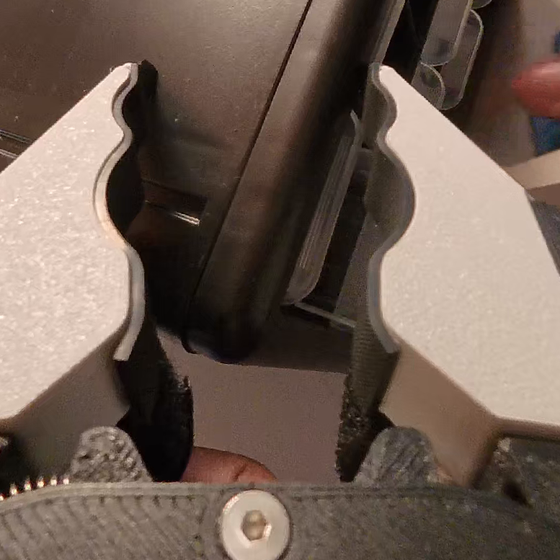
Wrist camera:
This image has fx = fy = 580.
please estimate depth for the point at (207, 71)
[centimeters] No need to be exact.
14 cm
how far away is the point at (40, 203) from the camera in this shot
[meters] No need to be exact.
0.09 m
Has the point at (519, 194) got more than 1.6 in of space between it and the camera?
yes
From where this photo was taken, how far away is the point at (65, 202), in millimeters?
91 mm
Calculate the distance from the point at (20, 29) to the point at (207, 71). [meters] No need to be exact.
0.07 m
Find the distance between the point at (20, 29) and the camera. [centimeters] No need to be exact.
16 cm
